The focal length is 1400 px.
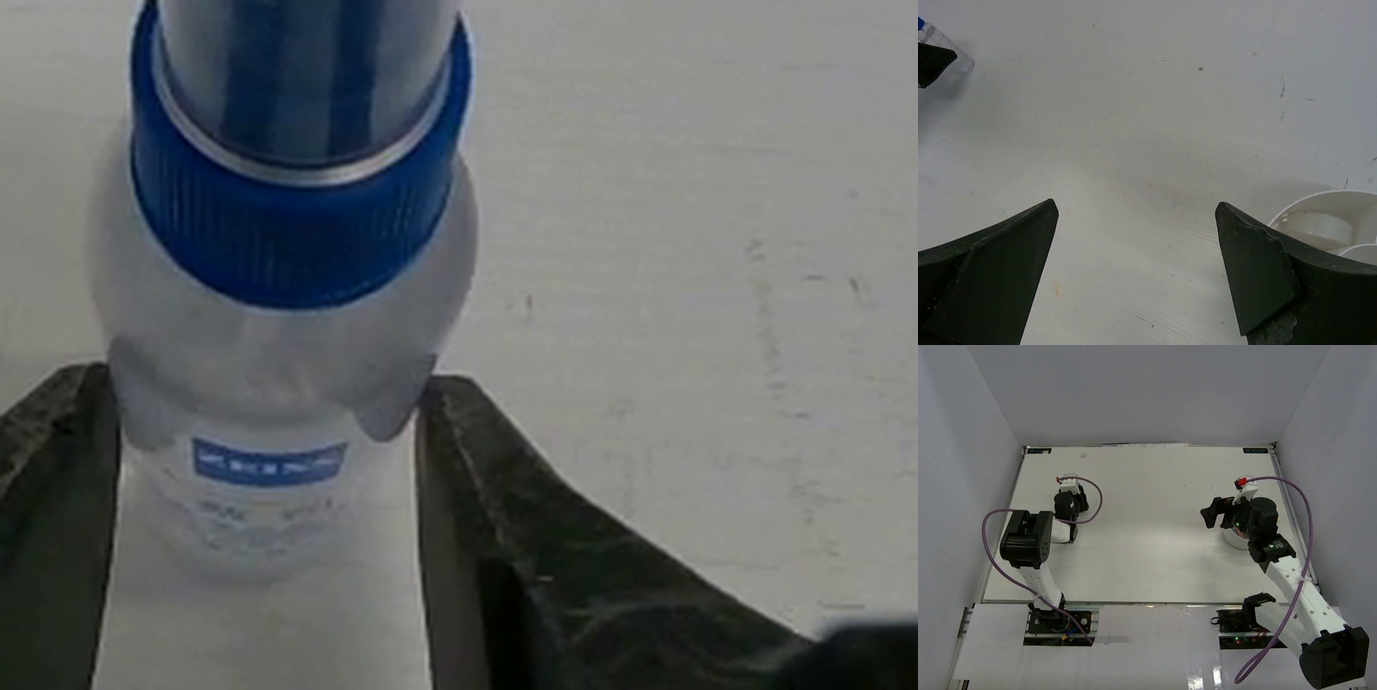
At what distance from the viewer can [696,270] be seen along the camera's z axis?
20.7 centimetres

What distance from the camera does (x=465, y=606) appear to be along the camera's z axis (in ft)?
0.325

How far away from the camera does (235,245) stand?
95 mm

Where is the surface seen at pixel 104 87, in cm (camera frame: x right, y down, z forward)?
(-5.2, -3.8, 20.0)

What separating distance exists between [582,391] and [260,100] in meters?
0.121

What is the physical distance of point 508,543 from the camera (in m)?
0.098

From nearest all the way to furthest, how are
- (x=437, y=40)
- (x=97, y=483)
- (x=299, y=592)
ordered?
(x=437, y=40), (x=97, y=483), (x=299, y=592)

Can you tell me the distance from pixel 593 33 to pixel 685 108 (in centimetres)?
1.8

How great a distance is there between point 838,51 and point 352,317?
0.471 ft

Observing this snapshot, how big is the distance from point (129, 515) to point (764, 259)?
98 mm

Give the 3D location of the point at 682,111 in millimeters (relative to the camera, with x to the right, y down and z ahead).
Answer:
(34, -36, 215)

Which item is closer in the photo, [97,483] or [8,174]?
[97,483]

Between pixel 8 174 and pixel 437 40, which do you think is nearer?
pixel 437 40

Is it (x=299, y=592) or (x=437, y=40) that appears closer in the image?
(x=437, y=40)

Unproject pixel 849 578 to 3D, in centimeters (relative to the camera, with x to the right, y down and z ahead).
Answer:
(5.2, 3.1, 19.6)

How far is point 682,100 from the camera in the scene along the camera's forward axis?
216mm

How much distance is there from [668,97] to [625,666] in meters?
0.152

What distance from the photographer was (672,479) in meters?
0.196

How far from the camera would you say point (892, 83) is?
0.224m

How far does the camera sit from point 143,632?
0.176 m

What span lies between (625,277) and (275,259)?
0.114 meters

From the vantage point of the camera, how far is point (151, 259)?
101mm

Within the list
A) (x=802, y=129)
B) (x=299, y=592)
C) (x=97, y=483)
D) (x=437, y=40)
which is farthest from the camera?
(x=802, y=129)
